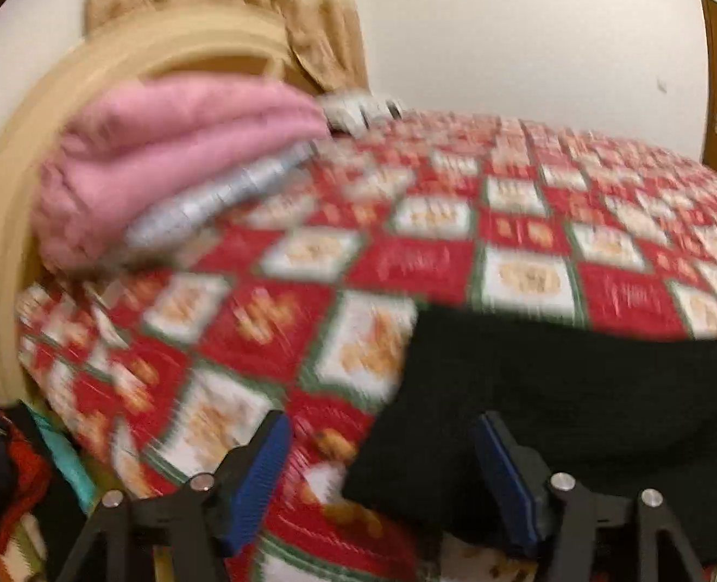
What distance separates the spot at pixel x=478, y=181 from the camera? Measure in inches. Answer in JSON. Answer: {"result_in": 18.1}
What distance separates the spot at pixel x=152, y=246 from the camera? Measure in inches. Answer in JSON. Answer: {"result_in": 13.2}
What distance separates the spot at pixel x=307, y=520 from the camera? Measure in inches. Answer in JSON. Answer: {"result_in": 5.5}
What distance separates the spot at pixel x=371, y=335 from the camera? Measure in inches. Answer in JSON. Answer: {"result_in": 8.7}
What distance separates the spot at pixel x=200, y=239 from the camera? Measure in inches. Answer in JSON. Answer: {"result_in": 15.6}
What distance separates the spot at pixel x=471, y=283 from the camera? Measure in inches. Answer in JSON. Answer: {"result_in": 9.8}
